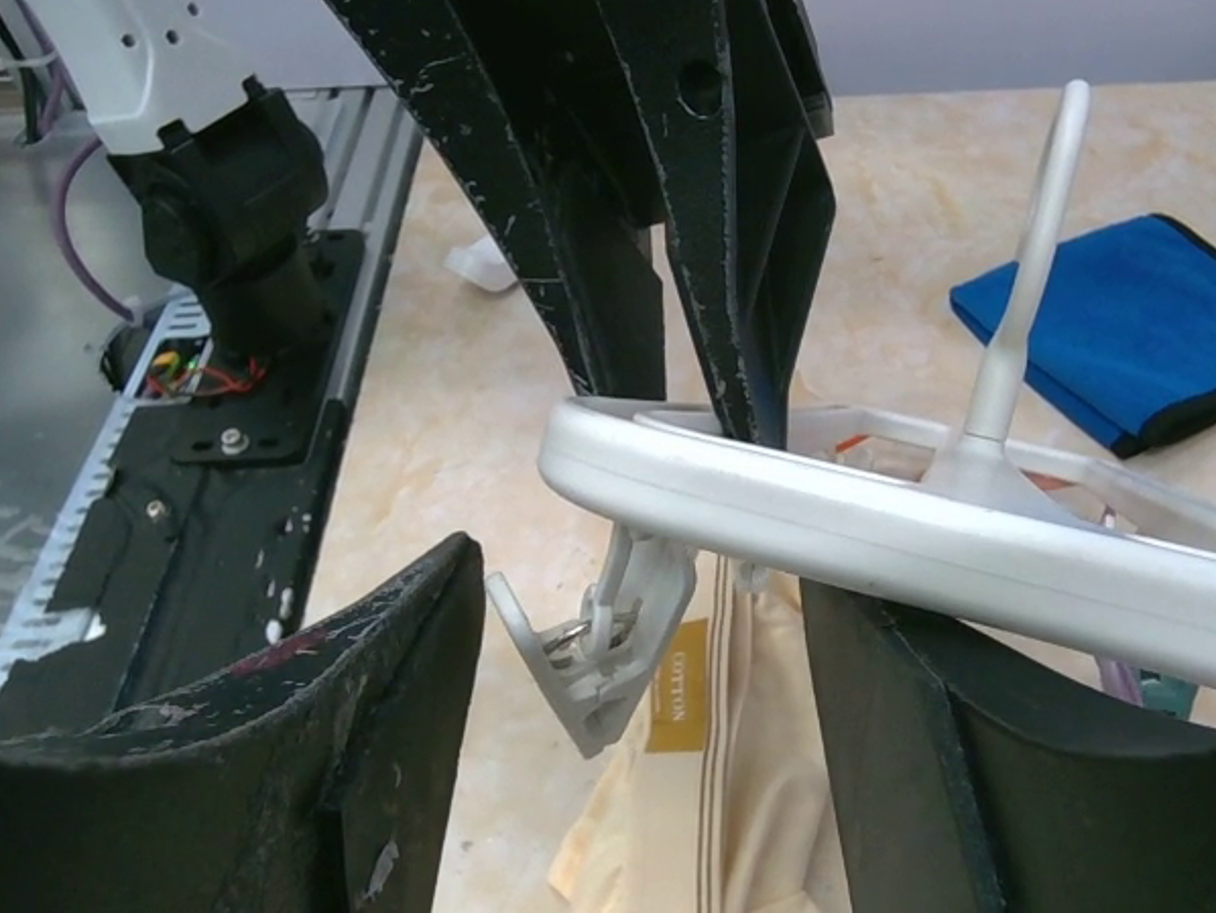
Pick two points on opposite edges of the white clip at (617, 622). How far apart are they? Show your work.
True size ~ 3.0 cm
Edge pixels: (531, 671), (693, 581)
Size in the image = sqrt((693 - 531)**2 + (671 - 581)**2) = 185 px
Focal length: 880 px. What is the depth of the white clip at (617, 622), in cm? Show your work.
Distance from the camera = focal length * true size / size in the image = 880 * 3.0 / 185 = 14.3 cm
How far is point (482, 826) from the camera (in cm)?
34.2
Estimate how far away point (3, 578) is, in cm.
41.5
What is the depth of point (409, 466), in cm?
46.3
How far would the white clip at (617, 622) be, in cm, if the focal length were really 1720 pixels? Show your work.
Distance from the camera = focal length * true size / size in the image = 1720 * 3.0 / 185 = 27.9 cm
